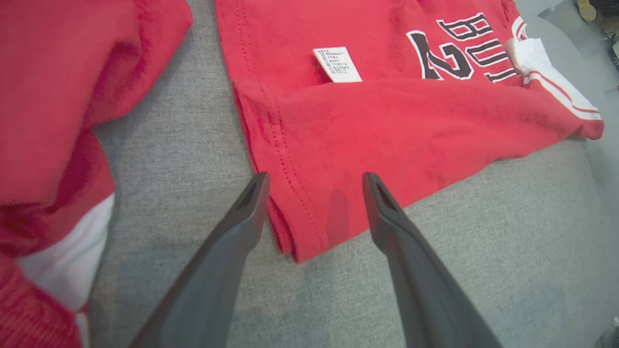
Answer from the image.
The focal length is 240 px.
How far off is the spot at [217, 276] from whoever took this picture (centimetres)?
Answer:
approx. 6 centimeters
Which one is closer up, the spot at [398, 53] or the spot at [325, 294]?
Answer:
the spot at [325, 294]
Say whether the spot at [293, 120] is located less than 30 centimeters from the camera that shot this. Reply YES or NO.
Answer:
YES
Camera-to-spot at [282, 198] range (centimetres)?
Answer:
approx. 12 centimeters
